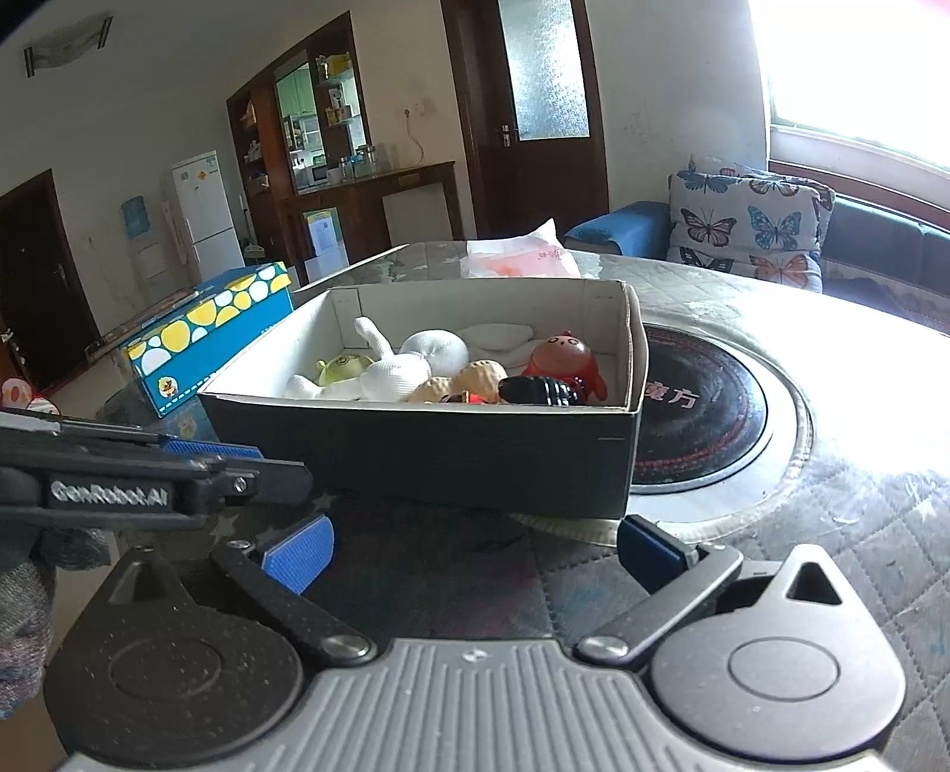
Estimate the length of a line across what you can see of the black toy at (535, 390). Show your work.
Real size ≈ 4.3 cm
Edge pixels: (498, 389), (575, 392)
Size in pixels = √((575 − 498)² + (392 − 389)²) = 77 px
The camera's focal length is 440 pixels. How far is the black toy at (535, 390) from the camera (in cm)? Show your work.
Distance = focal length × real size / size in pixels = 440 × 4.3 / 77 = 24.6 cm
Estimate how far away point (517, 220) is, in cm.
249.7
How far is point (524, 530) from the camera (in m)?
0.23
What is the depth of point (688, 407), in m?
0.30
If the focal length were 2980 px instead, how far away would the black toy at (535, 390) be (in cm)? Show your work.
Distance = focal length × real size / size in pixels = 2980 × 4.3 / 77 = 166.4 cm
